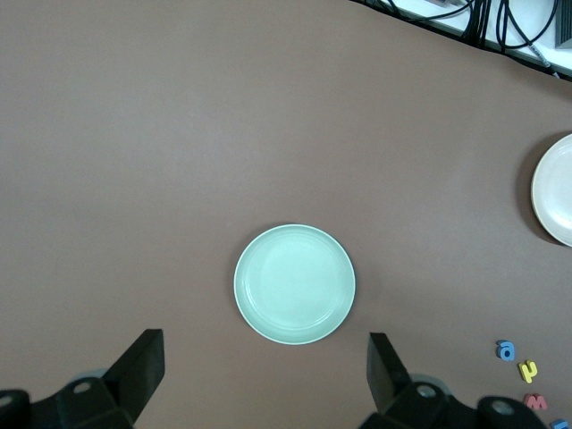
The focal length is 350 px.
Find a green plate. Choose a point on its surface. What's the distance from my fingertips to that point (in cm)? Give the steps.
Where the fingertips would meet: pixel (267, 349), depth ≈ 16.4 cm
Green plate: pixel (295, 279), depth ≈ 59.2 cm
Ahead = object depth - fingertip depth = 59.2 - 16.4 = 42.8 cm
Right of the fingertips ≈ 2.2 cm
Down from the fingertips ≈ 4.2 cm
Straight-line distance = √(ahead² + right² + down²) = √(42.8² + 2.2² + 4.2²) = 43.1 cm
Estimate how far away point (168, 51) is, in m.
0.582
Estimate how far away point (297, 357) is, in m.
0.601
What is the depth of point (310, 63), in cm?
58.3
